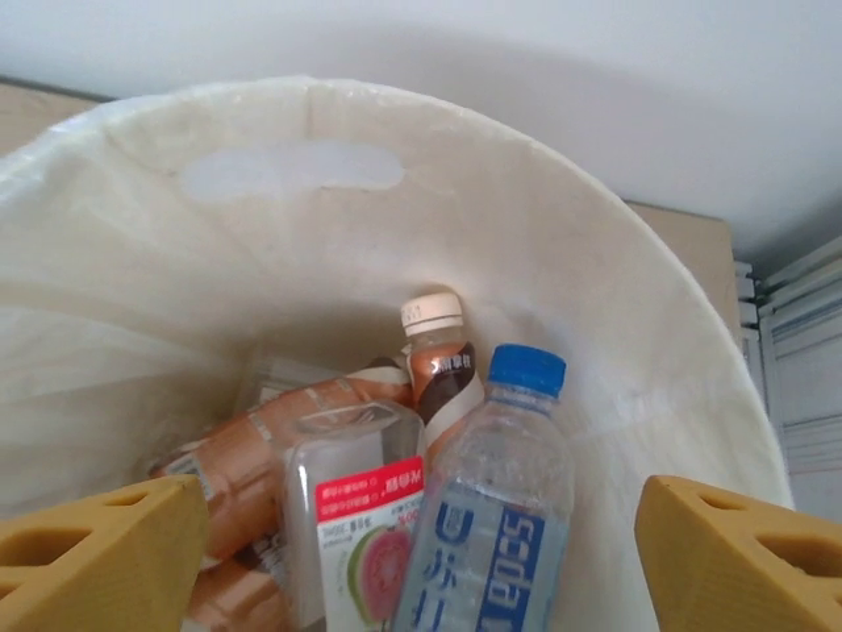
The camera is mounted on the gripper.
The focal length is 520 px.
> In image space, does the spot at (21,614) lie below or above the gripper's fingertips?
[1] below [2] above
1
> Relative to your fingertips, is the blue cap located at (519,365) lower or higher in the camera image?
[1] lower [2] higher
2
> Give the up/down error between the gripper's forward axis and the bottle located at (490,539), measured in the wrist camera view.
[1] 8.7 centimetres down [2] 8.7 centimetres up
1
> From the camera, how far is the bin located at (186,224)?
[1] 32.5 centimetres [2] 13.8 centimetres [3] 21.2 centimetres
3
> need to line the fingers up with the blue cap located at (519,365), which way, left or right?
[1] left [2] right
2
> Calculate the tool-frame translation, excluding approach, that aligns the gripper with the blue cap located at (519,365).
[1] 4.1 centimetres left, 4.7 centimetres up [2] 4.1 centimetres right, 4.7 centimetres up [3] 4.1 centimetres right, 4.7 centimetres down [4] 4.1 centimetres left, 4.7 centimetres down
3
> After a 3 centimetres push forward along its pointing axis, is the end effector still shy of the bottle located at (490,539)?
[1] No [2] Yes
2
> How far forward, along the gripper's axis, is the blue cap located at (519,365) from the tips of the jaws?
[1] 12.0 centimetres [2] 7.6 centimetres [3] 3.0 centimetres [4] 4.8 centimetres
1
